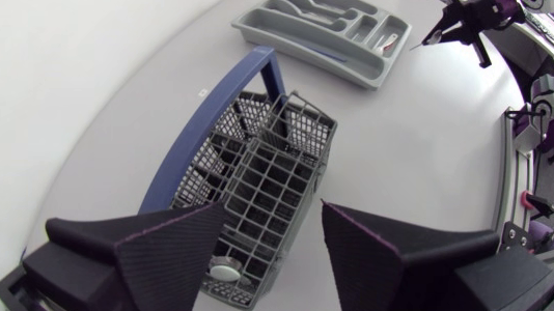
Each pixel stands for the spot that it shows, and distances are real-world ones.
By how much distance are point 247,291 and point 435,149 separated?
14.43 inches

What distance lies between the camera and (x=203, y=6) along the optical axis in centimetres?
62.6

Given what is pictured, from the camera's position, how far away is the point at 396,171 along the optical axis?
33.9 centimetres

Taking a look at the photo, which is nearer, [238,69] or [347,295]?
[347,295]

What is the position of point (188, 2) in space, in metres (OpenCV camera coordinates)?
(-0.275, -0.462, 0.569)

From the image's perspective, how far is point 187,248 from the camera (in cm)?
7.2

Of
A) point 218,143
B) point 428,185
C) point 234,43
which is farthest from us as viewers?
point 234,43

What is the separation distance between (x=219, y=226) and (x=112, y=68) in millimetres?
609

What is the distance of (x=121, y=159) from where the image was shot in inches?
16.31

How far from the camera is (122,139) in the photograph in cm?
43.7

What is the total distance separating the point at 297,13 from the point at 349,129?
13.56 inches

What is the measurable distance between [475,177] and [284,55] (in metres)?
0.461

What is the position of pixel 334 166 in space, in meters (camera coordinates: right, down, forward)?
(0.089, 0.017, 0.357)

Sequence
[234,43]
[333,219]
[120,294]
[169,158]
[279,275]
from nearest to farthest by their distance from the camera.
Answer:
[120,294]
[333,219]
[169,158]
[279,275]
[234,43]

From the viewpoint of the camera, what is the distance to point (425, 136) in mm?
358

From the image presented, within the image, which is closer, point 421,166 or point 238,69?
point 238,69

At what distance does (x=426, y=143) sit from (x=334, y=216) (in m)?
0.356

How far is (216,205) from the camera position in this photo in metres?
0.102

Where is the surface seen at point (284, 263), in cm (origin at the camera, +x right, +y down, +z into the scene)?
(1.0, 15.1, 30.2)

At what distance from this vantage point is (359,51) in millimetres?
423

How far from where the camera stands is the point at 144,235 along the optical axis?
5.0 centimetres

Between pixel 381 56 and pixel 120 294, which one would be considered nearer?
pixel 120 294

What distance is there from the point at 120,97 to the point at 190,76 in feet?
0.687
